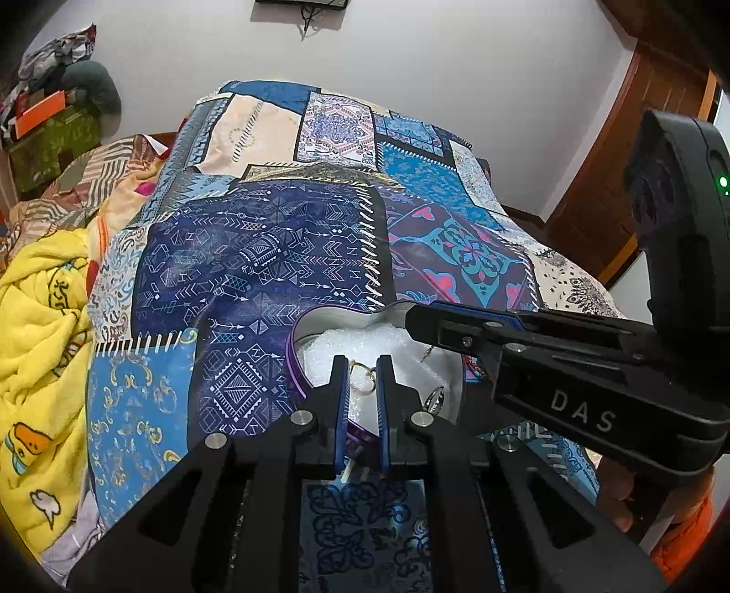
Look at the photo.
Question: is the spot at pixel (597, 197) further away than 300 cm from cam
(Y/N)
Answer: N

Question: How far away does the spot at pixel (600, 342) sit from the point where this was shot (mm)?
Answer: Its depth is about 96 mm.

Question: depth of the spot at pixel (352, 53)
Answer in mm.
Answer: Depth: 939 mm.

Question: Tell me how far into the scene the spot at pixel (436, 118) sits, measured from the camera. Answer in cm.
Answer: Estimated at 127.6 cm.

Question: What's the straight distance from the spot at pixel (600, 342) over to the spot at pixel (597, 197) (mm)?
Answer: I get 2109 mm.

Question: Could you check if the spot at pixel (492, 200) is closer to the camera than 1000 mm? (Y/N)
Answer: Y

